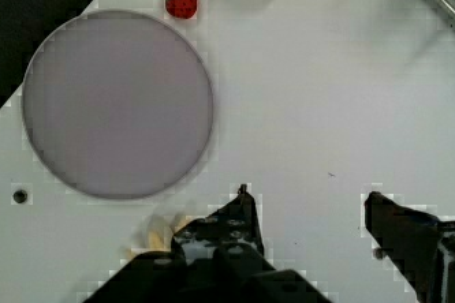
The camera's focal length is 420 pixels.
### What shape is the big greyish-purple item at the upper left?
It is round.

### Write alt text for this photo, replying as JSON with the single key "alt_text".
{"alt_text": "Overhead view of a pale surface with a round greyish-purple plate, a small red object at the top edge, and black gripper fingers at the bottom and right."}

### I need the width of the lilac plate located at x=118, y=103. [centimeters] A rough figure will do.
approximately 23 cm

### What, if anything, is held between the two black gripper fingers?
Nothing between them

